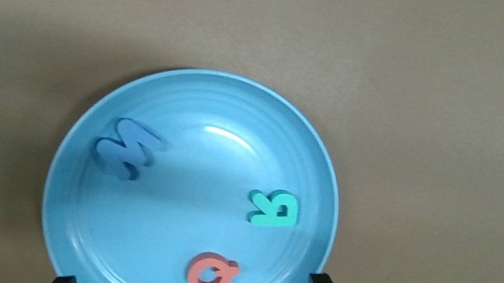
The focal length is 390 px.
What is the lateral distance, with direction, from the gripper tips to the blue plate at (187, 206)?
1.1 centimeters left
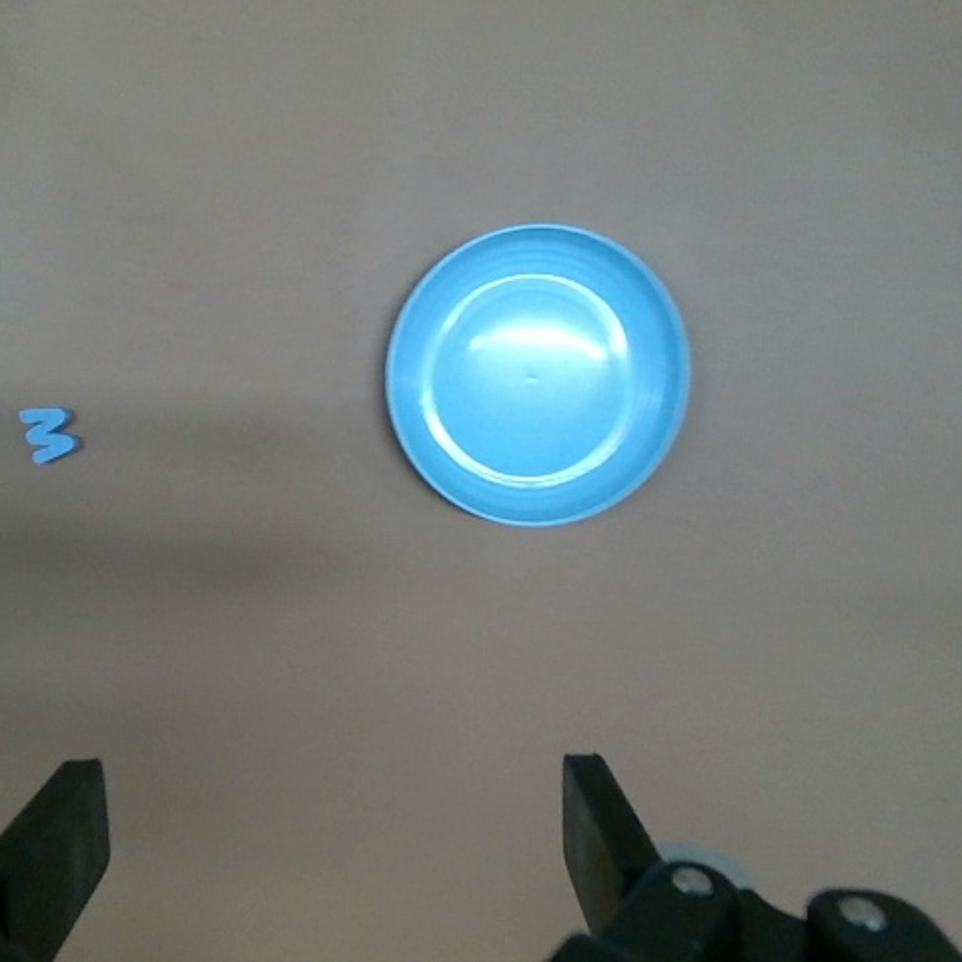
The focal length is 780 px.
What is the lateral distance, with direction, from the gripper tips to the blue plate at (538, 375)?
11.8 centimeters right
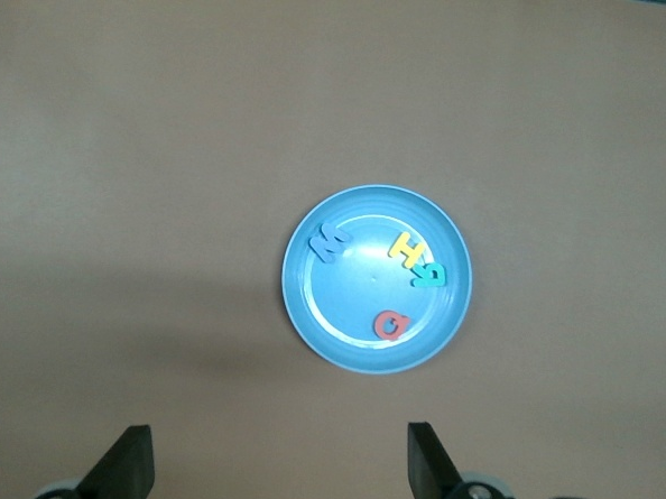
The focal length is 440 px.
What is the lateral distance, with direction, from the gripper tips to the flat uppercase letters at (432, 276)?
14.8 centimeters right
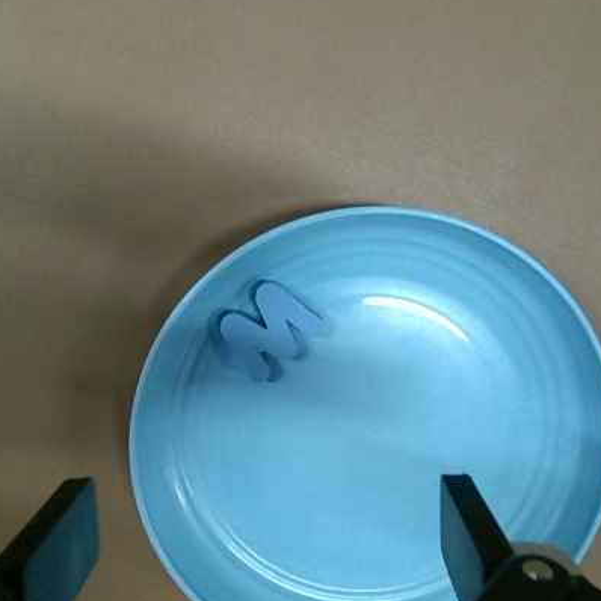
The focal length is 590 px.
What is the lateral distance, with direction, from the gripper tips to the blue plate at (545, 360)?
11.2 centimeters right
